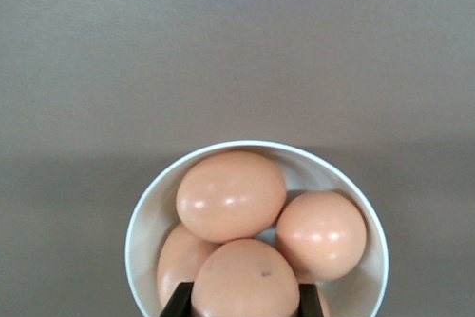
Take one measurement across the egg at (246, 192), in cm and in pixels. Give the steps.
Actual size ≈ 5.2 cm
Edge pixels: (177, 207), (285, 184)
Size in pixels = sqrt((285 - 177)^2 + (207 - 184)^2) = 110 px
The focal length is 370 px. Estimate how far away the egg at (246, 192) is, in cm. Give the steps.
Depth = focal length * actual size / size in pixels = 370 * 5.2 / 110 = 17.5 cm
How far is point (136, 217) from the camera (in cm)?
16.8
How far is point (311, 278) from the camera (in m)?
0.170
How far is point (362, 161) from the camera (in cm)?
19.7
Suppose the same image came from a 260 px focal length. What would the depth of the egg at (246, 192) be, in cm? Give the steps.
Depth = focal length * actual size / size in pixels = 260 * 5.2 / 110 = 12.3 cm
